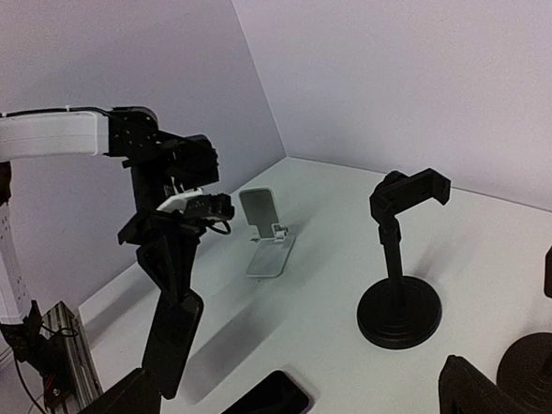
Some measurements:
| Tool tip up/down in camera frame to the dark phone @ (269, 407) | down |
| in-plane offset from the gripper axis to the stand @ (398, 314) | 135 millimeters to the right / 180 millimeters down |
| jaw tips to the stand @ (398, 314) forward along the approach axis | 229 millimeters |
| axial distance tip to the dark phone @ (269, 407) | 146 millimeters |
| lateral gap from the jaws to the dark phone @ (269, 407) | 26 millimeters to the left |
